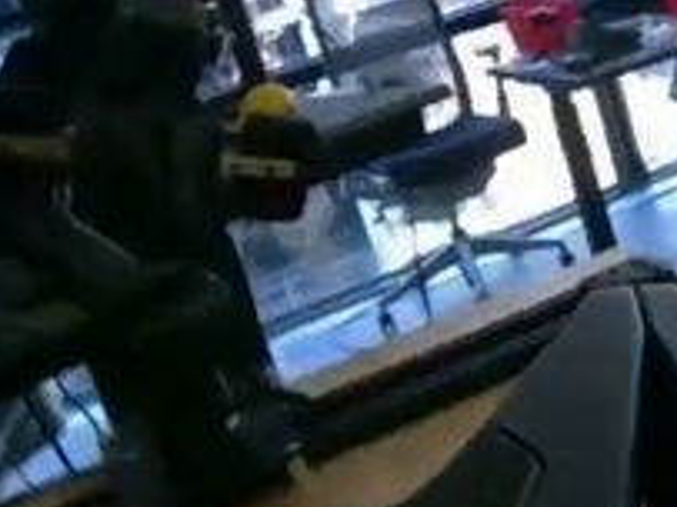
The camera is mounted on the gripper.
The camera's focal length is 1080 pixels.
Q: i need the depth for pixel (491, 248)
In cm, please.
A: 375.4 centimetres.
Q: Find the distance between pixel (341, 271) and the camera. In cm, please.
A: 374.7 centimetres or so.
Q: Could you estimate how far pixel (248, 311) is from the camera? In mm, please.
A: I'd say 809 millimetres.
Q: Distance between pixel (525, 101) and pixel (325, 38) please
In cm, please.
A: Estimated: 73.2 centimetres.
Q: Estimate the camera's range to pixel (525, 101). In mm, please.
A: 3668 millimetres from the camera.
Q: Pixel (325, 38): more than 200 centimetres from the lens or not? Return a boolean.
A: True
